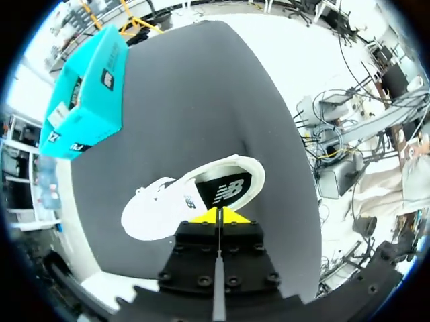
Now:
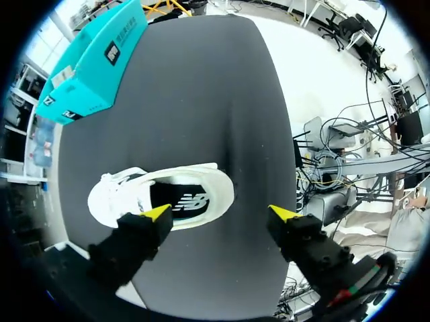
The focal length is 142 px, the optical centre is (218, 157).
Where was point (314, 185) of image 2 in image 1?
[320, 160]
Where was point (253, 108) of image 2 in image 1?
[254, 100]
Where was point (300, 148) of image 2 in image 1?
[299, 129]
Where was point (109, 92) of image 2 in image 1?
[115, 116]
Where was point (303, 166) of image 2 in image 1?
[306, 144]
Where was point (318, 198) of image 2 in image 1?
[327, 171]
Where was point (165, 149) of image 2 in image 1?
[187, 154]
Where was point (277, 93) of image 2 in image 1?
[270, 83]
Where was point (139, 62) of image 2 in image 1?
[135, 83]
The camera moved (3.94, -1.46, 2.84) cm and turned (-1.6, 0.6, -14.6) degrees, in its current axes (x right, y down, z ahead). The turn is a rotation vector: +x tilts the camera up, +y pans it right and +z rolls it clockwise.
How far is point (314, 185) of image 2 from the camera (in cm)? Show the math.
Same point in image 1: (320, 160)
Lens distortion: too large to triangulate
Depth ≈ 85.6 cm
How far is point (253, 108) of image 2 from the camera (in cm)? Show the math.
Same point in image 1: (254, 100)
Lens distortion: too large to triangulate
Depth ≈ 27.1 cm
